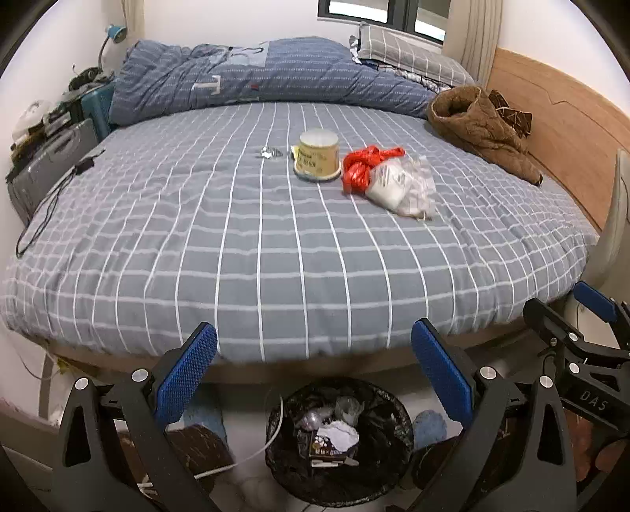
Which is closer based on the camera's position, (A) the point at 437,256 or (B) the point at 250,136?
(A) the point at 437,256

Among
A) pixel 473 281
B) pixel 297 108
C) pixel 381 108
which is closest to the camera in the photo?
pixel 473 281

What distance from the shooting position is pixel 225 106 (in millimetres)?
807

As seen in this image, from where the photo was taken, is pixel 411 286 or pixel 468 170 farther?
pixel 468 170

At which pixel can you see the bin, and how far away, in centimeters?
(398, 445), 34.6 centimeters

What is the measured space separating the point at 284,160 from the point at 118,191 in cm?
36.2

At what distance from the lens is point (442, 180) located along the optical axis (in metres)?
0.46

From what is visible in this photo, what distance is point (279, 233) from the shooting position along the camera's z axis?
314 mm

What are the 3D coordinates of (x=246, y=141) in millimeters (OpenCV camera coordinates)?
(-162, -284, 526)

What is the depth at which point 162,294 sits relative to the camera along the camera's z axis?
23.8cm

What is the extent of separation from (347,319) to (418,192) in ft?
0.77

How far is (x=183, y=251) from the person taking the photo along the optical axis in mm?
271

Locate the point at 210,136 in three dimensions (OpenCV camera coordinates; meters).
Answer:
(-0.280, -0.337, 0.561)

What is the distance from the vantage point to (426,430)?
502 mm

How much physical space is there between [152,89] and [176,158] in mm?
587

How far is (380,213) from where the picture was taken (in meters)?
0.36

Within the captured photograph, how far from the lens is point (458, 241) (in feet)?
1.07

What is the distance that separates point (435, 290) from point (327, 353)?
0.15 meters
